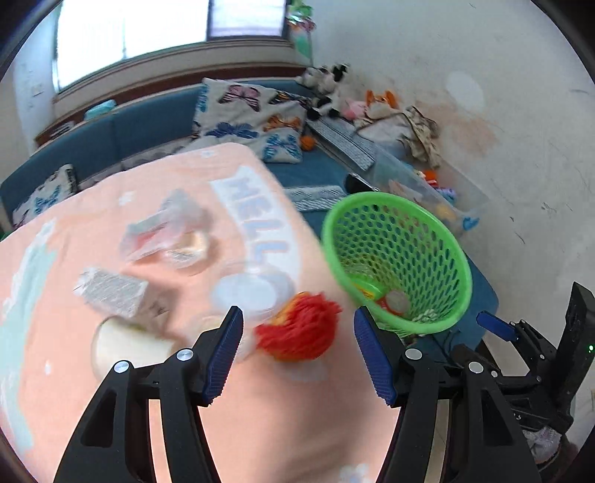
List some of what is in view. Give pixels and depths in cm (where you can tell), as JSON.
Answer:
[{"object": "clear wrapper", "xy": [167, 234]}, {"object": "pink cloth", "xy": [260, 427], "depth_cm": 17.3}, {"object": "silver box", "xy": [112, 294], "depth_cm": 17.3}, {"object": "clear lid", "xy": [249, 294]}, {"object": "green perforated basket", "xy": [394, 208], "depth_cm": 41.4}, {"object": "red mesh ball", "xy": [298, 334]}]

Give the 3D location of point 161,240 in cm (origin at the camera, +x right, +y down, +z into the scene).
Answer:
(-16.8, -1.5, 25.1)

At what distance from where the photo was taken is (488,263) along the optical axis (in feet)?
2.287

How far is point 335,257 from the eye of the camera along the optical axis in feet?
0.966

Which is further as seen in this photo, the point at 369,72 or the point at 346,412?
the point at 369,72

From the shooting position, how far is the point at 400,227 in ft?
1.430

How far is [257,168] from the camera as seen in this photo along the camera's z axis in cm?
44.6

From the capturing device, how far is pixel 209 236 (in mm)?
319

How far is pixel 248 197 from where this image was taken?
0.385m

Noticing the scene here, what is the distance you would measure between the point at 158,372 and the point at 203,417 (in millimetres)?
160

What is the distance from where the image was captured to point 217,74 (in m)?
1.046

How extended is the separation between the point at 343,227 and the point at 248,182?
0.641 feet

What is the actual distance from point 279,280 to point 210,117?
39.98 inches

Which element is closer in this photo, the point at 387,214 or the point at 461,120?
the point at 387,214

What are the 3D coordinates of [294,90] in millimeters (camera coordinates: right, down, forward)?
(-14, -936, 1081)

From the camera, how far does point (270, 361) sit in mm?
220

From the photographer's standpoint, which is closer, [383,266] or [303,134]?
[383,266]

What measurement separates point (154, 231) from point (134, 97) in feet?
4.423
